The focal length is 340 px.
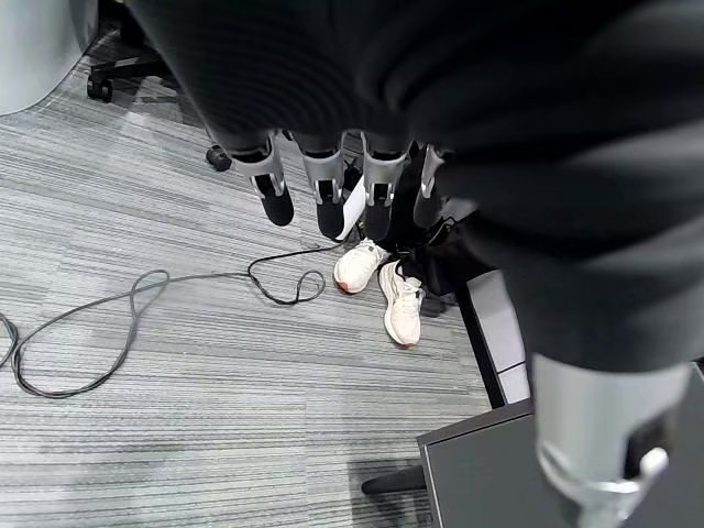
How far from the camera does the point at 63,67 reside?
773 mm

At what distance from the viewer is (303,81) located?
0.228 feet

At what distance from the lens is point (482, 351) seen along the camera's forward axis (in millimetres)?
926

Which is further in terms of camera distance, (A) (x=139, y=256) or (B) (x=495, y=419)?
(A) (x=139, y=256)

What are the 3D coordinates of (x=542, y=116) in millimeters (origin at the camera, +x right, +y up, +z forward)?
(26, 24, 48)

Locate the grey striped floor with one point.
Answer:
(165, 429)

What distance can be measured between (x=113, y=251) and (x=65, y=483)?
38.6 cm

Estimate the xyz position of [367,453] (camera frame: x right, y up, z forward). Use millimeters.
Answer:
(17, -324, 654)

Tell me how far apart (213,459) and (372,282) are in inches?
21.12

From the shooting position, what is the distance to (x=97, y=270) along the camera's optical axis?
60.8 cm

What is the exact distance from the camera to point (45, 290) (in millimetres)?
555

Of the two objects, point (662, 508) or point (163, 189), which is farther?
point (163, 189)

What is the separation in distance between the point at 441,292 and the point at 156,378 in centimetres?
60.1

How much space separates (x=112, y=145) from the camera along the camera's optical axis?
2.489 feet

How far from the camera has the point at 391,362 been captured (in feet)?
2.610

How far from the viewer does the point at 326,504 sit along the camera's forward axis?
0.578 m

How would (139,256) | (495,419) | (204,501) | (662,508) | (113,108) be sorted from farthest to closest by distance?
(113,108), (139,256), (204,501), (495,419), (662,508)

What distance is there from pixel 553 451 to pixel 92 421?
2.022 ft
